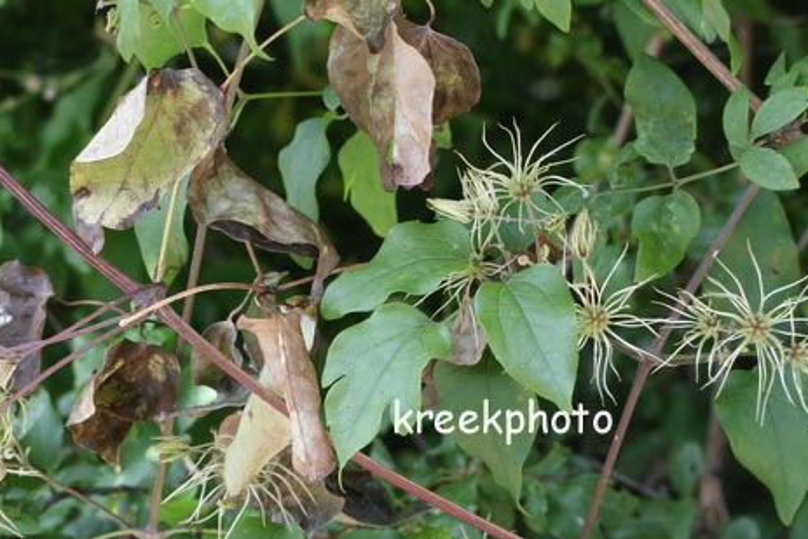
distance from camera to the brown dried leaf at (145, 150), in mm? 718 mm
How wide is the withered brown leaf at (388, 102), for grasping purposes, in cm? 2.9 cm
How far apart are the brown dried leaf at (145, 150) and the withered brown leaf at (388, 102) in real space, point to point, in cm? 8.4 cm
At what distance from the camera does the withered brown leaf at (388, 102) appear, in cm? 74.3 cm
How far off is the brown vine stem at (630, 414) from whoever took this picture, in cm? 76.2 cm
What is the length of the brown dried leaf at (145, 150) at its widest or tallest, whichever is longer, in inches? 2.5 in
